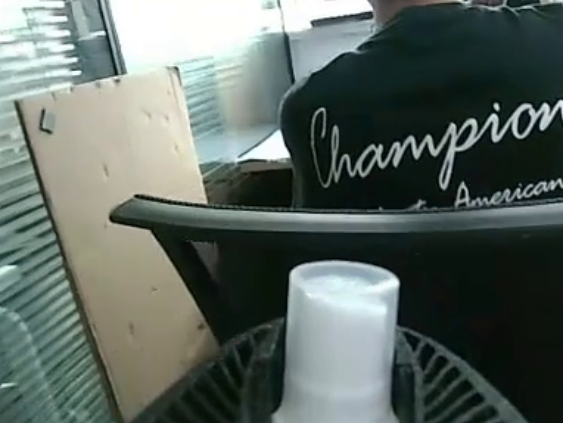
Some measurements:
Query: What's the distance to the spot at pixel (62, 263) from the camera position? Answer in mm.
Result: 1170 mm.
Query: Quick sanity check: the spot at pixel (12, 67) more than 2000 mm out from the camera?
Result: No.
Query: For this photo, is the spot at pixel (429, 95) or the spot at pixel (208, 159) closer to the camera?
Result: The spot at pixel (429, 95).
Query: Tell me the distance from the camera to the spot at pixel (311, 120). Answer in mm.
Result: 737 mm.
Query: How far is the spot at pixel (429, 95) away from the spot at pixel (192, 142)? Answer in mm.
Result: 861 mm.
